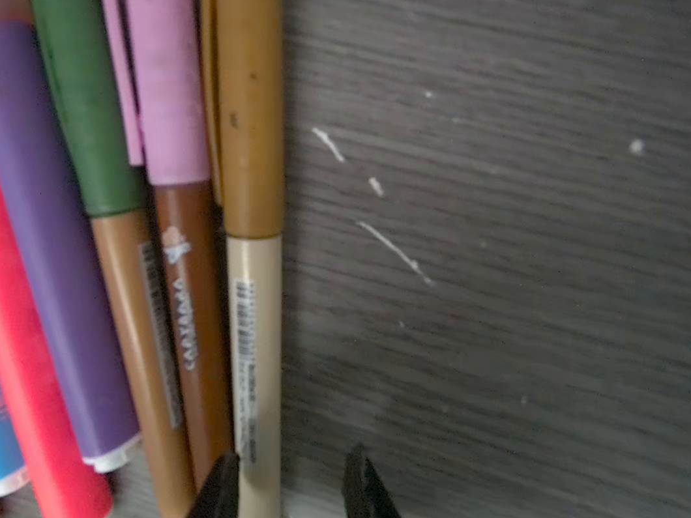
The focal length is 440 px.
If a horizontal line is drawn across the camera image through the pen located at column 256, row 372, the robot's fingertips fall below it.
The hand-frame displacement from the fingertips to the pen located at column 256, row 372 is 0.8 centimeters to the left, 1.6 centimeters up and 1.2 centimeters forward.
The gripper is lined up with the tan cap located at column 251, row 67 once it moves 0.8 centimeters to the left and 7.5 centimeters up.
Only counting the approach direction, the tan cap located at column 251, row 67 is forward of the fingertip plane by 2.7 centimeters.
